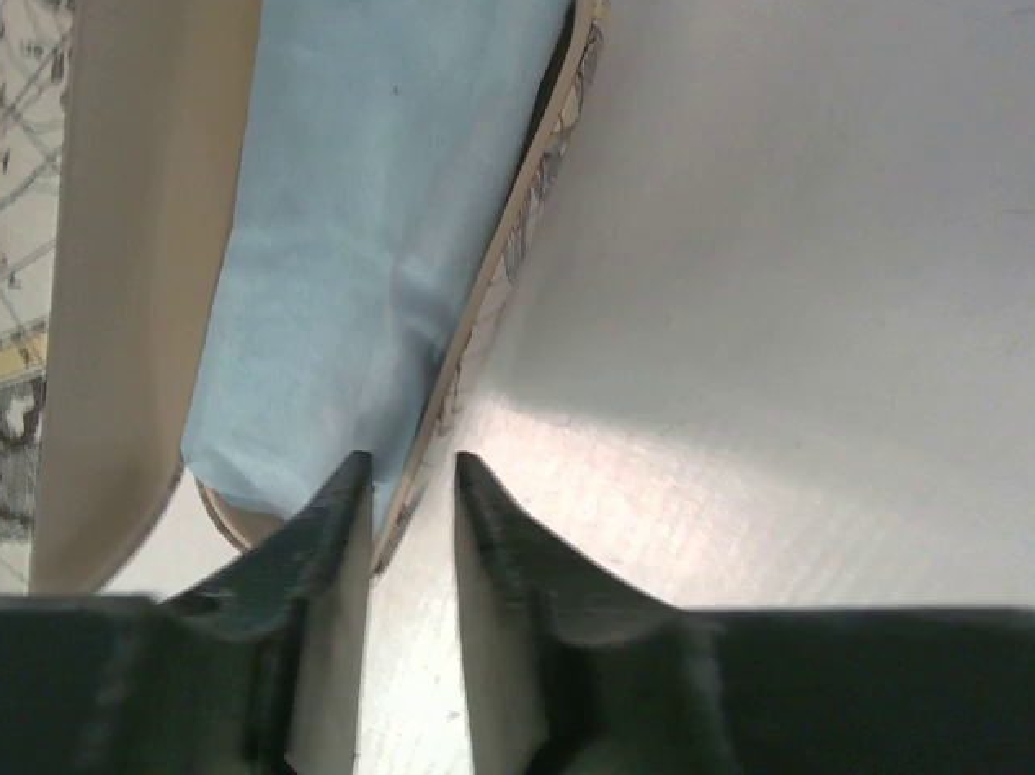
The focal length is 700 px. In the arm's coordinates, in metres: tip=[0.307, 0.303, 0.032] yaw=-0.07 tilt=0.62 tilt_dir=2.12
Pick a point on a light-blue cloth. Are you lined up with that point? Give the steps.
Light-blue cloth: pixel (397, 72)
Going straight down, the gripper lands at: (425, 449)
Gap right in the image ≈ -0.008 m
Gap up in the image ≈ 0.077 m
Image right, in the arm's axes = (cos(yaw), sin(yaw)) = (cos(-0.07), sin(-0.07)) = (0.998, -0.070)
Image up, in the arm's axes = (-sin(yaw), cos(yaw)) = (0.070, 0.998)
Move = gap right × image right + gap up × image up = -0.008 × (0.998, -0.070) + 0.077 × (0.070, 0.998) = (-0.003, 0.077) m
Goal = tip + move = (0.307, 0.303) + (-0.003, 0.077) = (0.304, 0.380) m
Length of the move = √((-0.003)² + 0.077²) = 0.077 m
Lined up (within 0.02 m)? 0.077 ≥ 0.02, so no
